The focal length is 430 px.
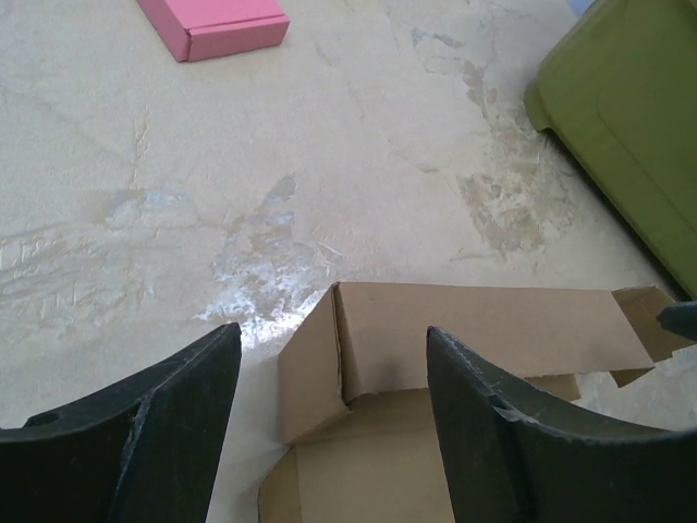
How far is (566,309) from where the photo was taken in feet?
0.729

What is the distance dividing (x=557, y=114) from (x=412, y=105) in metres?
0.153

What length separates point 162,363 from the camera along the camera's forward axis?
106 mm

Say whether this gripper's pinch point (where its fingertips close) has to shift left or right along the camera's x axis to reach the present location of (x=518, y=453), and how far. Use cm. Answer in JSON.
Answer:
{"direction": "right", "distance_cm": 3.5}

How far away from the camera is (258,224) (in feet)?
0.893

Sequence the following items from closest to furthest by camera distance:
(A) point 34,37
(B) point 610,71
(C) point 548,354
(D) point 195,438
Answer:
(D) point 195,438, (C) point 548,354, (A) point 34,37, (B) point 610,71

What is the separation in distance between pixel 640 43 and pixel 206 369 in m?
0.405

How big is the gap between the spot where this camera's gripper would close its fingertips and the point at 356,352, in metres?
0.019

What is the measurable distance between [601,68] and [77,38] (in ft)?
1.328

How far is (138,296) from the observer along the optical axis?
0.228 meters

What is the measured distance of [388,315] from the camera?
0.584ft

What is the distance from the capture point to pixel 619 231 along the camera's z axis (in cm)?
43.7

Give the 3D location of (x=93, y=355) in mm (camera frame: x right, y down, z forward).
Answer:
(-130, 45, 209)

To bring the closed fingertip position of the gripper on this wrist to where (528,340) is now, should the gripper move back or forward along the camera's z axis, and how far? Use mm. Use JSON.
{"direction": "forward", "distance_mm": 51}

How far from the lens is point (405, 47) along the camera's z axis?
0.403 meters

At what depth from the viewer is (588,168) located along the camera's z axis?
420mm

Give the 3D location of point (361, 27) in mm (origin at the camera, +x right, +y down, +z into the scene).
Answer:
(5, -218, 387)

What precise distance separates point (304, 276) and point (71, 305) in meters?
0.127

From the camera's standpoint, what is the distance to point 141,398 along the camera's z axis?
84 mm

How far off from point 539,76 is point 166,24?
1.139ft

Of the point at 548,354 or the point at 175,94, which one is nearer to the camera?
the point at 548,354

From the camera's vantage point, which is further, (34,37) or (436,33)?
(436,33)

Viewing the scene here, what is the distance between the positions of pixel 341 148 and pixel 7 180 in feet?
0.675

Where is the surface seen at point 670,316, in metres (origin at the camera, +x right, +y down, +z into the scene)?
(0.144, 0.024, 0.192)

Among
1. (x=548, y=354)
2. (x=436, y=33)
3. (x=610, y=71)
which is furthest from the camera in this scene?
(x=436, y=33)

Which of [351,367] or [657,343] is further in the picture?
[657,343]

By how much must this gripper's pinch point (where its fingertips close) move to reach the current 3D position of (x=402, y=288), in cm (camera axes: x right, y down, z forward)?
(2.9, -1.4, 4.0)
